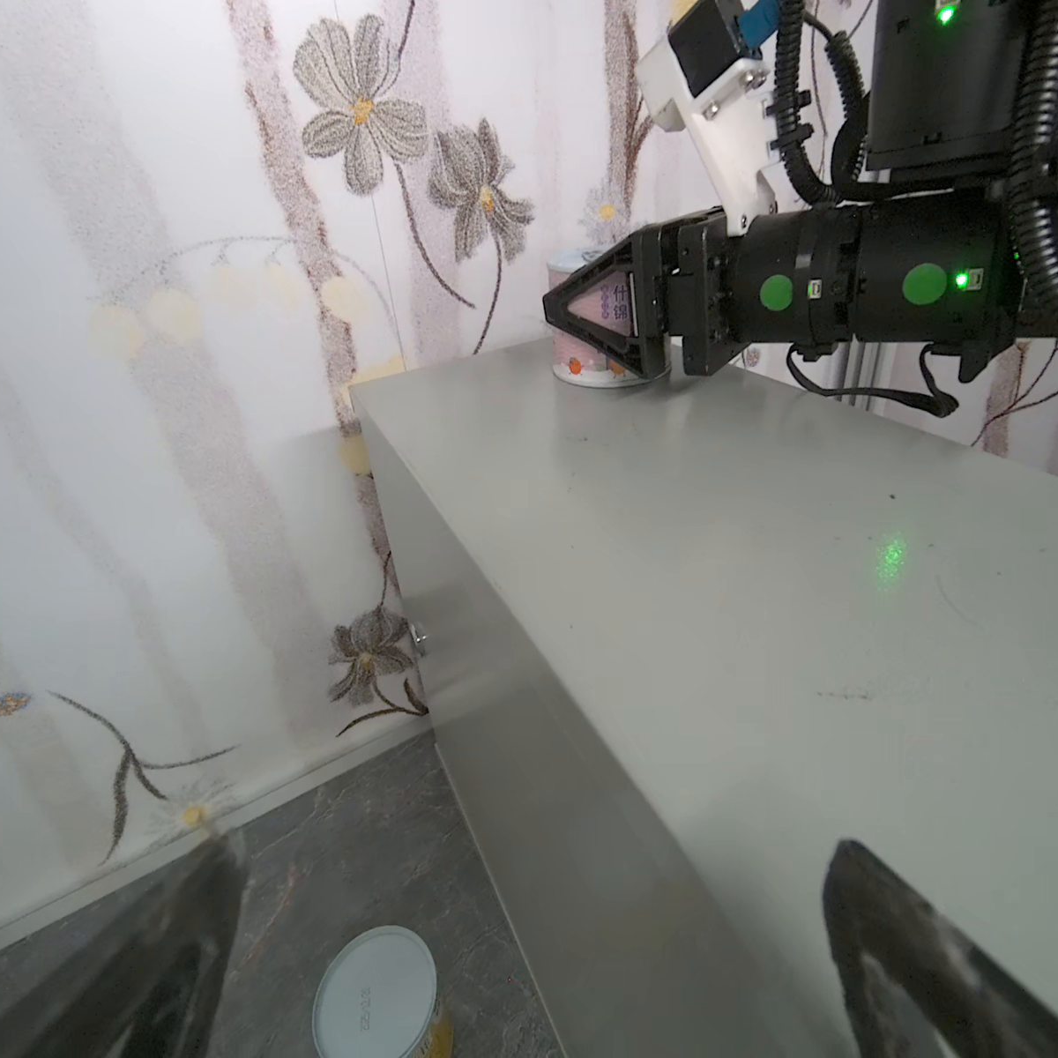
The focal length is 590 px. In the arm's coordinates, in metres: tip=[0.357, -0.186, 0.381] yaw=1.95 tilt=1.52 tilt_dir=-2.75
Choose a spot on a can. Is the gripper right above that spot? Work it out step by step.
Can: pixel (378, 1011)
Spot straight below the gripper: (537, 953)
Offset right in the image ≈ -0.115 m
Offset up in the image ≈ 0.115 m, ignoring height (the point only appears below the landing spot because of the viewpoint)
Image right, in the arm's axes = (cos(yaw), sin(yaw)) = (cos(1.95), sin(1.95)) = (-0.370, 0.929)
Image up, in the arm's axes = (-sin(yaw), cos(yaw)) = (-0.929, -0.370)
Move = offset right * image right + offset up * image up = -0.115 * (-0.370, 0.929) + 0.115 * (-0.929, -0.370) = (-0.064, -0.149) m
Goal = tip + move = (0.357, -0.186) + (-0.064, -0.149) = (0.293, -0.335) m
Distance to move = sqrt((-0.064)^2 + (-0.149)^2) = 0.162 m
Lined up (within 0.02 m)? 0.162 >= 0.02, so no
